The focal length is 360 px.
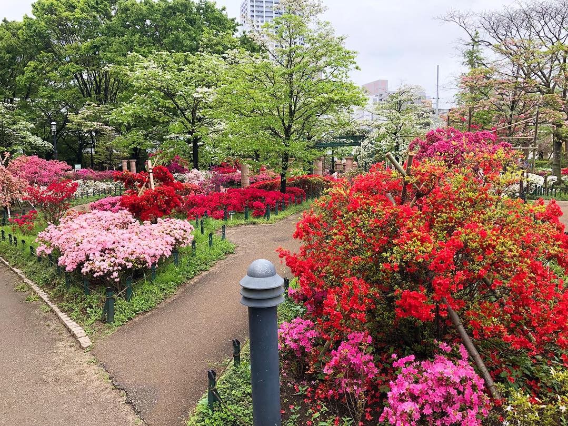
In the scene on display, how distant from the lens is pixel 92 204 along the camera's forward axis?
11.9 meters

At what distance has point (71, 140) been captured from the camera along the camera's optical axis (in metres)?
30.7

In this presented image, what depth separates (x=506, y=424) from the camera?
8.72ft

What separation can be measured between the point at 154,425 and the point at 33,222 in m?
10.1

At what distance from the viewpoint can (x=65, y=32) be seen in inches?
973

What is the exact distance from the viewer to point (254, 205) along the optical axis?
1287cm

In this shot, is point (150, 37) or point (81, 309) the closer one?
point (81, 309)

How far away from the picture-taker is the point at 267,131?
555 inches

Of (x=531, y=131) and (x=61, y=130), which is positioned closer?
(x=531, y=131)

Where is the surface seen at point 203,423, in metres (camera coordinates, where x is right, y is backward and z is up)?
(-0.74, -3.32, -1.94)

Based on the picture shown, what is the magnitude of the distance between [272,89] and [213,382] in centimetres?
1159

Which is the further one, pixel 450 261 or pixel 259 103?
pixel 259 103

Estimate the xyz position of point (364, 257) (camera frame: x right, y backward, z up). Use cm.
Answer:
(78, -352, -43)

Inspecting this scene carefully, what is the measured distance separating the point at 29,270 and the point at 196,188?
6.91 meters

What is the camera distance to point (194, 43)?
82.0 ft

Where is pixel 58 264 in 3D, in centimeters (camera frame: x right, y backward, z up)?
(-430, -689, -98)

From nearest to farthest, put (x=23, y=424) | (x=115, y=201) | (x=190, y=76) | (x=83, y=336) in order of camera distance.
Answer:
1. (x=23, y=424)
2. (x=83, y=336)
3. (x=115, y=201)
4. (x=190, y=76)

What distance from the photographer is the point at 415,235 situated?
3.10 metres

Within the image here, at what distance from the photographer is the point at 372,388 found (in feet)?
11.4

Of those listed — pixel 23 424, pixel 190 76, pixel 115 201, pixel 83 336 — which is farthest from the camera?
pixel 190 76

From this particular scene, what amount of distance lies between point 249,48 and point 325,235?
25.7m

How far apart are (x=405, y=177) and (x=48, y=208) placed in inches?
399

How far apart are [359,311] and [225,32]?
27108 millimetres
